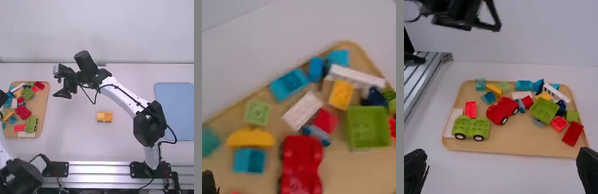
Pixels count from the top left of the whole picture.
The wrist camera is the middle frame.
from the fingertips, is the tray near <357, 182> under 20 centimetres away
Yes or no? no
